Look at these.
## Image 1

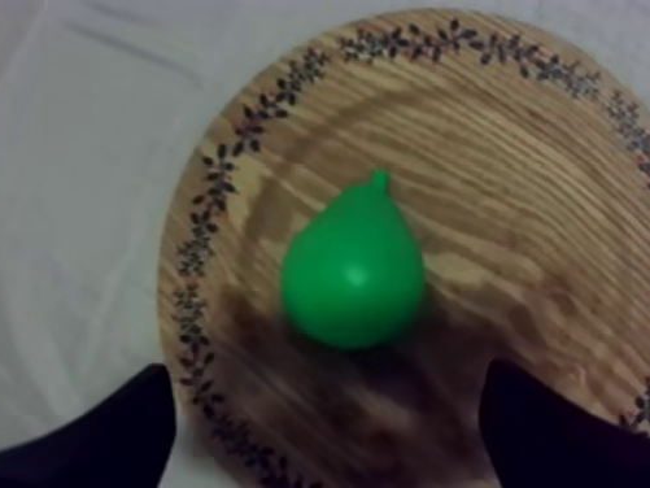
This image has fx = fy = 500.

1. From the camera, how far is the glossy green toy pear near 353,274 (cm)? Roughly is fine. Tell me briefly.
23 cm from the camera.
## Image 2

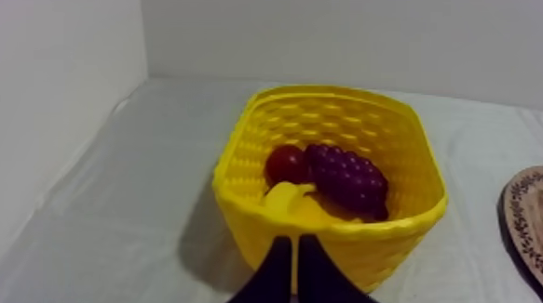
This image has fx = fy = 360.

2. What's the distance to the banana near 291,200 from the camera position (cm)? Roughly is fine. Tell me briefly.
Estimated at 38 cm.
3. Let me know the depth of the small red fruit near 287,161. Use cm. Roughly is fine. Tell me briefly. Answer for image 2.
40 cm, roughly.
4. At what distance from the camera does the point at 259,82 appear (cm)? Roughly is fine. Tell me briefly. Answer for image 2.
It's 68 cm away.
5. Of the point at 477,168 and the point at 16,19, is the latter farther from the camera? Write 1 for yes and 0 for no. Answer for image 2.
0
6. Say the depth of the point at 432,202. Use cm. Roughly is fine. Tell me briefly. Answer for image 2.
Depth: 27 cm.
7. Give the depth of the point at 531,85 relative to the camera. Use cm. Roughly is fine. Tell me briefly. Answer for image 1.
27 cm or so.
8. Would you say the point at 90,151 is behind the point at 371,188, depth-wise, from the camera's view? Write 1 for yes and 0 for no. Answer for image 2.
1
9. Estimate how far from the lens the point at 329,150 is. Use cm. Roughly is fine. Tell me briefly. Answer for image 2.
I'd estimate 40 cm.
